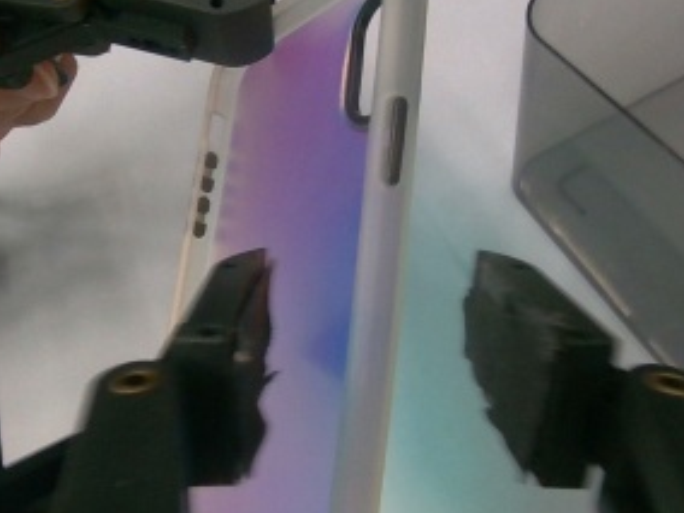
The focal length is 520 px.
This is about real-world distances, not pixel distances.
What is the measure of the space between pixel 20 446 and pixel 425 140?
0.862ft

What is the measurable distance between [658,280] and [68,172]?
0.334 m

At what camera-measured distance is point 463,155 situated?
275 mm

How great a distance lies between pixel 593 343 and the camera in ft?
0.245

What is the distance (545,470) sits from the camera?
0.262 ft

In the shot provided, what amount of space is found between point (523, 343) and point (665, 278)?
12.0 cm

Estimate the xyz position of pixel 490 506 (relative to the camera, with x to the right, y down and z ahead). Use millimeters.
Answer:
(56, 96, 200)

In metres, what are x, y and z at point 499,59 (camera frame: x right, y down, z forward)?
(0.088, -0.111, 0.300)

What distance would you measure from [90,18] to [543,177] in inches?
6.82

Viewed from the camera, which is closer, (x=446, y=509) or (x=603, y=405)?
(x=603, y=405)

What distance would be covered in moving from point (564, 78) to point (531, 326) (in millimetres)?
118

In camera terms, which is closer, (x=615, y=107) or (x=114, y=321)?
(x=615, y=107)

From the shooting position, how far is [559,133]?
0.189m

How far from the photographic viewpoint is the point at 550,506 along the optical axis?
196 mm

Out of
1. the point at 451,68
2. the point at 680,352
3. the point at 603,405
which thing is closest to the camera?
the point at 603,405

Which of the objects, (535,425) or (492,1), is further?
(492,1)

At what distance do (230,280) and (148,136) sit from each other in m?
0.282

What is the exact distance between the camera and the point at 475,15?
1.045ft

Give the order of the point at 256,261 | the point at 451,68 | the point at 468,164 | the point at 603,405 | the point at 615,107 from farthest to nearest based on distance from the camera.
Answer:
the point at 451,68
the point at 468,164
the point at 615,107
the point at 256,261
the point at 603,405

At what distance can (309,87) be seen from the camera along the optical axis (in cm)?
12.9

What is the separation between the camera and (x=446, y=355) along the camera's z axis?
230 millimetres

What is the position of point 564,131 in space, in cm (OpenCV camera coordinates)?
(7.7, -4.3, 18.5)

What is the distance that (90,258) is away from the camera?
0.300m
